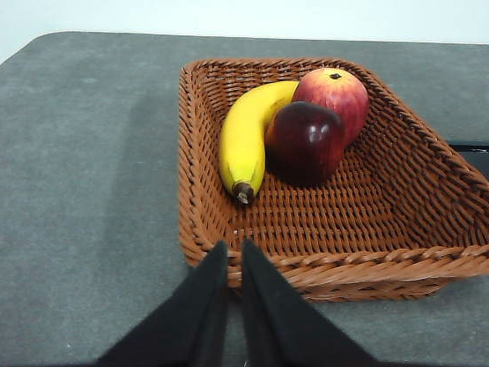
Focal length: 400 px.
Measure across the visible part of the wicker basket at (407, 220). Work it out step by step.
Actual size ≈ 19.7 cm
Edge pixels: (179, 179), (485, 179)
Size in the image = 485 − 179 = 306 px
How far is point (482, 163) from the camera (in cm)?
39.7
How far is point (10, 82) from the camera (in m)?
0.520
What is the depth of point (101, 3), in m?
0.682
